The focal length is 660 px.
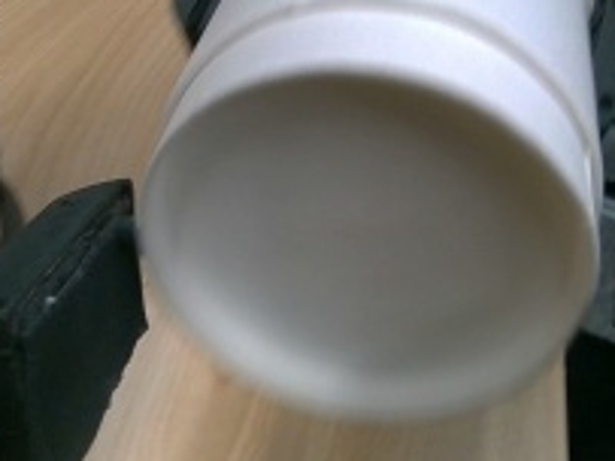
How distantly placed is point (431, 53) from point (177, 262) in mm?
40

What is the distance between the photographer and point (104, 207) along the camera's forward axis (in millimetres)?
89

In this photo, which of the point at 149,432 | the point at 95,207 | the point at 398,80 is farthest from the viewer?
the point at 149,432

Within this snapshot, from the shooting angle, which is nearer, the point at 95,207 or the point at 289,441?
the point at 95,207

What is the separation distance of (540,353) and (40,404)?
5.8 centimetres

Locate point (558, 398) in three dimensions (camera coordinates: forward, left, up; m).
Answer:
(0.266, -0.100, -0.067)

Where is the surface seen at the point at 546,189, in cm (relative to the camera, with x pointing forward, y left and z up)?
(7.0, -2.5, 0.4)

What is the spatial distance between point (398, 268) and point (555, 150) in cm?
2.3

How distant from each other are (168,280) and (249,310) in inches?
0.44

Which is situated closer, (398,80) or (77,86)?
(398,80)

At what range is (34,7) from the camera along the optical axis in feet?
1.18

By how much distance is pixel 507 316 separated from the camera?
0.266ft

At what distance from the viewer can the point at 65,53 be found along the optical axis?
1.109 feet

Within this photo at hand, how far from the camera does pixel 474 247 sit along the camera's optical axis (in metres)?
0.08

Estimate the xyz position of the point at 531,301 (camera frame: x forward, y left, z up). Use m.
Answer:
(0.079, -0.027, -0.008)

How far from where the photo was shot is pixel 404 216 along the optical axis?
7.6 centimetres

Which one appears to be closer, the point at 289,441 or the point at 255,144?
the point at 255,144

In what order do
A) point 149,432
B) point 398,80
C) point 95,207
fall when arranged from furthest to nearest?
point 149,432 > point 95,207 > point 398,80

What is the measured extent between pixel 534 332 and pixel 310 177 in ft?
0.11

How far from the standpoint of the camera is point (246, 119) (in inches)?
2.81

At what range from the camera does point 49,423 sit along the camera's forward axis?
0.241 feet

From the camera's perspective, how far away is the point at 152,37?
0.36 m
